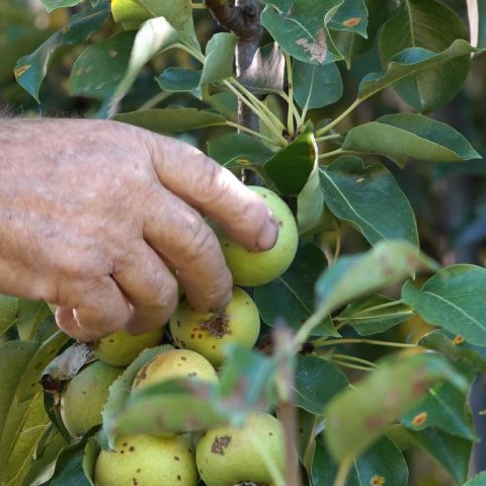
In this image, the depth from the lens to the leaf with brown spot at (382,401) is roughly 722 mm.
